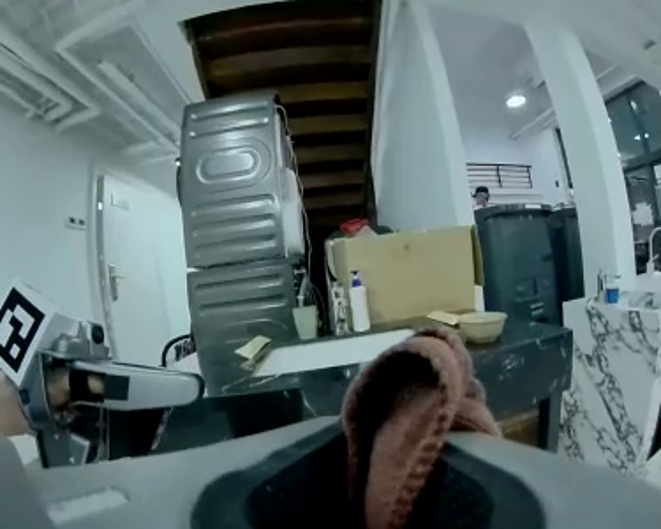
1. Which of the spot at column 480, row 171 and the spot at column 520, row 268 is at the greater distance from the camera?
The farther one is the spot at column 480, row 171.
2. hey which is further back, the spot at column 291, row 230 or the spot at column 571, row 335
That would be the spot at column 291, row 230.
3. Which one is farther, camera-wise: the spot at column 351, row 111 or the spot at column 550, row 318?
The farther one is the spot at column 351, row 111.
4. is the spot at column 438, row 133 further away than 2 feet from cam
yes
